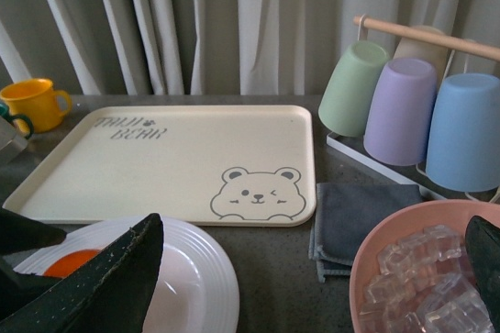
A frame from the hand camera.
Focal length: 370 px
depth to the yellow mug - 22.2in
physical length of the yellow mug - 3.9in
the yellow mug width - 2.7in
